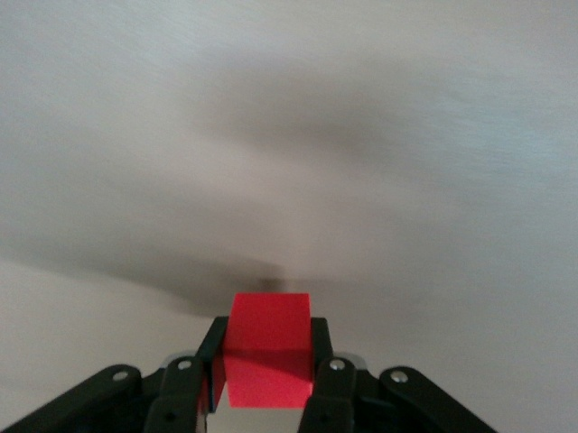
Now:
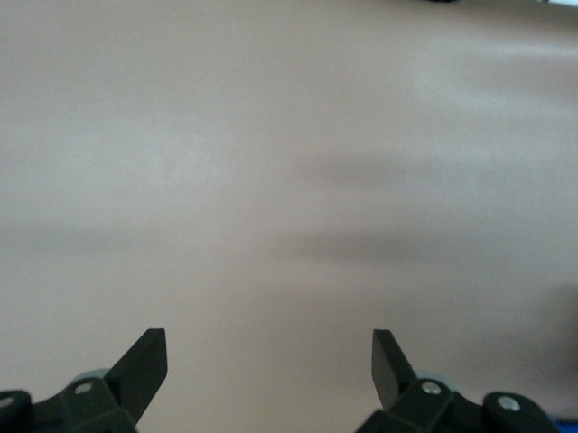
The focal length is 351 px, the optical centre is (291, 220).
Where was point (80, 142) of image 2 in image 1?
out of view
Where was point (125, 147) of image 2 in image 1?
out of view
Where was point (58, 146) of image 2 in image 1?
out of view
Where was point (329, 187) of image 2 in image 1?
[447, 14]
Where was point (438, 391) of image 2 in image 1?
on the gripper
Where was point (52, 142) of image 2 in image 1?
out of view
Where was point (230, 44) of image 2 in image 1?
out of view
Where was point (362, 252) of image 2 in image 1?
[448, 228]
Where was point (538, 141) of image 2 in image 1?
out of view
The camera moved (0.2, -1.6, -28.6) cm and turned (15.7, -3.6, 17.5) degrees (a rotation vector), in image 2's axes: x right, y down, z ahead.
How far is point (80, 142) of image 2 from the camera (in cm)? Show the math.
Same point in image 1: out of view, so can't triangulate
Depth ≈ 42.2 cm
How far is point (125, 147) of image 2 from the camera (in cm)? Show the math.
Same point in image 1: out of view, so can't triangulate
Depth ≈ 42.4 cm
